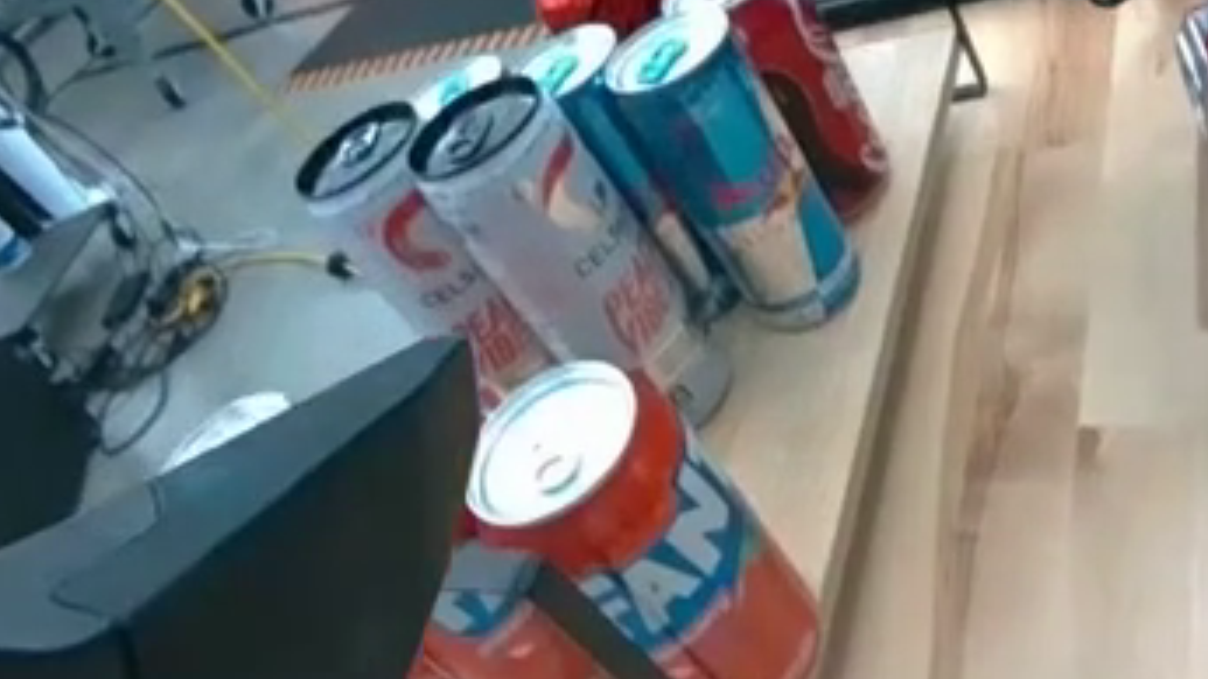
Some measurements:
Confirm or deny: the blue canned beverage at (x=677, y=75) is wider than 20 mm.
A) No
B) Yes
B) Yes
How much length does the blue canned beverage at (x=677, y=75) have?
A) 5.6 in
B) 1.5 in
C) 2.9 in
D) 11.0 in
A) 5.6 in
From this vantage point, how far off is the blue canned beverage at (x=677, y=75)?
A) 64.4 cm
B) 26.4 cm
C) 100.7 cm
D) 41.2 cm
D) 41.2 cm
